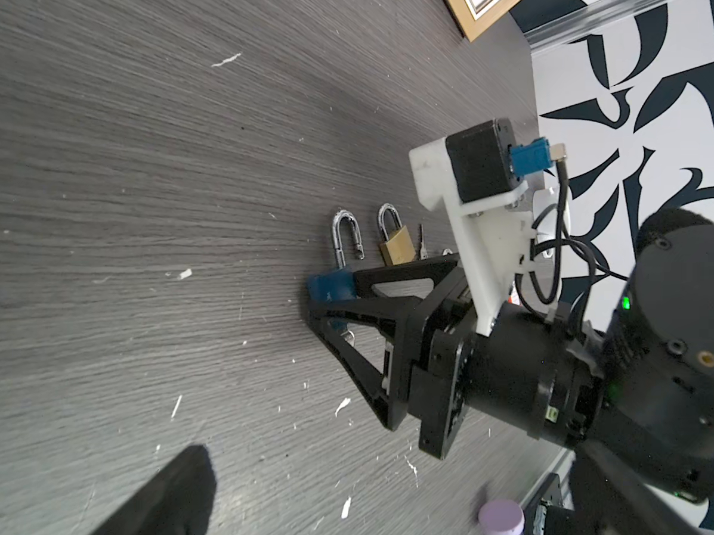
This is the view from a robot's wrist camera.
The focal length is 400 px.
The separation between the fingertips and the brass padlock located at (396, 248) measures 23.7cm.
